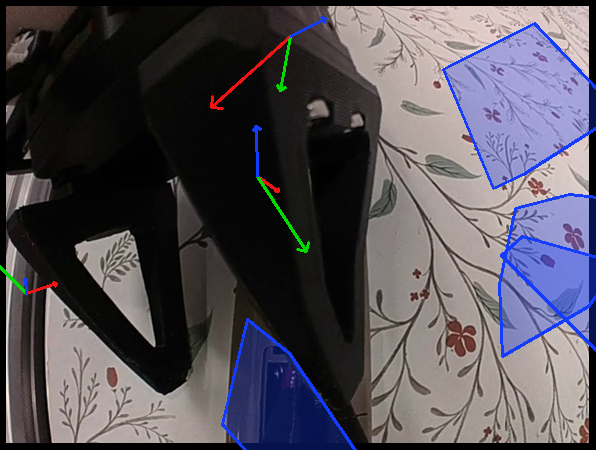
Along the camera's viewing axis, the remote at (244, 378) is 102mm out.
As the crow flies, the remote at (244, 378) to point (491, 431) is 101mm.
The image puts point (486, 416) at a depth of 108mm.
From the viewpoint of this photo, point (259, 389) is 99mm away.
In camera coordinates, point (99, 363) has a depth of 121mm.
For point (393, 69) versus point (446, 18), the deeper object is point (446, 18).
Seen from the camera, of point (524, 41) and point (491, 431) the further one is point (524, 41).
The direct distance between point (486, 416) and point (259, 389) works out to 93mm.
